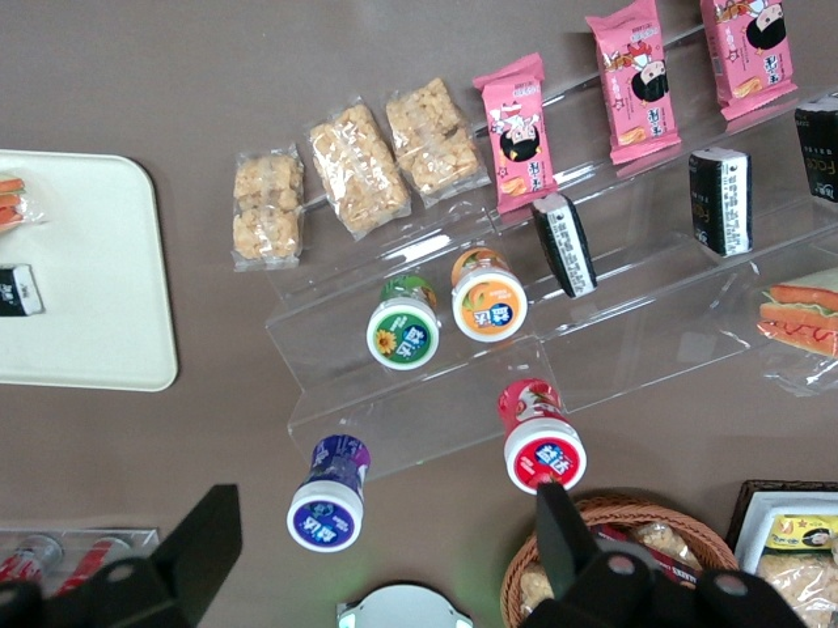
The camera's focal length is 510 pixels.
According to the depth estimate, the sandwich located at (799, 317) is 359 mm from the camera.
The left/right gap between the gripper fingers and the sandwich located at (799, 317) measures 278 mm to the right.
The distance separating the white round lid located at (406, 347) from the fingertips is 232 mm.
